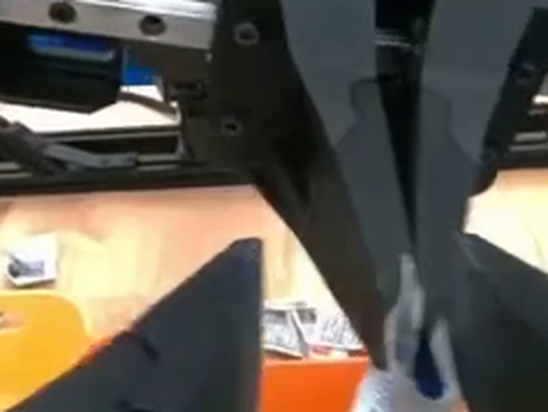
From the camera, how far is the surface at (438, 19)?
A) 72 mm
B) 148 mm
B

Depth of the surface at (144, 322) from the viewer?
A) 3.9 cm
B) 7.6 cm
B

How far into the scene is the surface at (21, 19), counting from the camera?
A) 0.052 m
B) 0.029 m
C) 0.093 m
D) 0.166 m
D

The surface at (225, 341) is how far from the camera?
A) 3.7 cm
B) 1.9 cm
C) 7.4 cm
C

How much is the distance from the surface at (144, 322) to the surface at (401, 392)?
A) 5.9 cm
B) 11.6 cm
A

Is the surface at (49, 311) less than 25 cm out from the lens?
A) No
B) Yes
A

